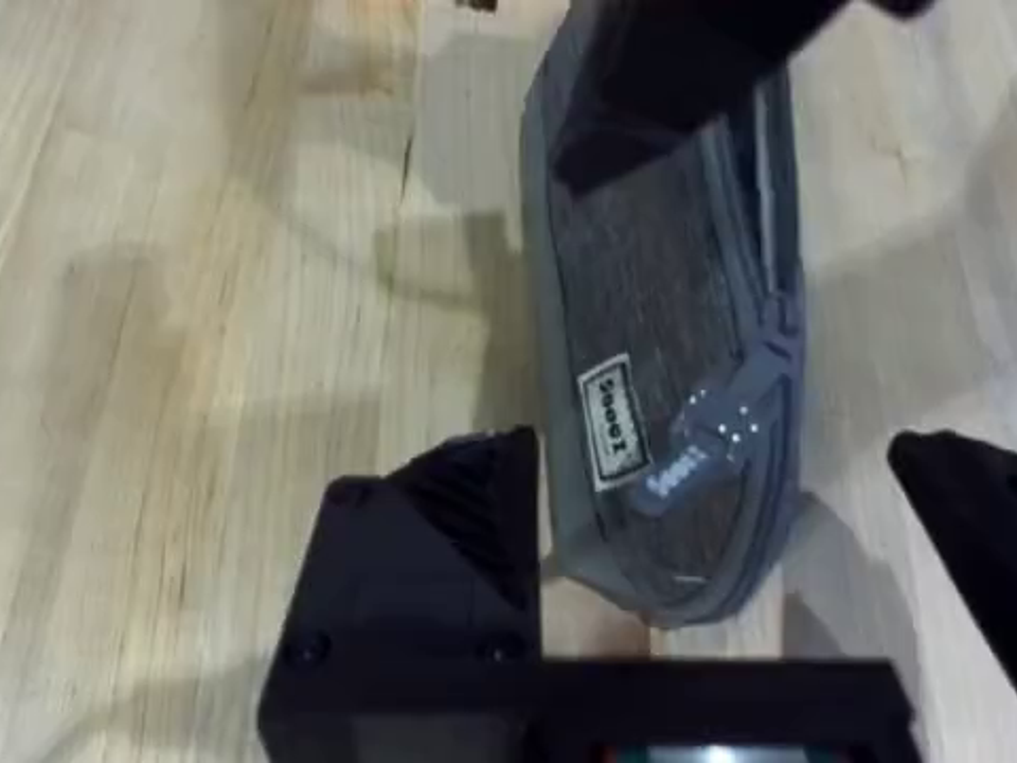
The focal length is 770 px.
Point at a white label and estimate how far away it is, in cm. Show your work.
Position in the image: (621, 456)
Opposite edges: (599, 365), (624, 481)
Size in the image = sqrt((624 - 599)**2 + (481 - 365)**2) = 119 px
Actual size ~ 3.5 cm
Depth = focal length * actual size / size in the image = 770 * 3.5 / 119 = 22.6 cm
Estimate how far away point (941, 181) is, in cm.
33.1
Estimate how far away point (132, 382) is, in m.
0.26
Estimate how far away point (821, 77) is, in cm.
34.8
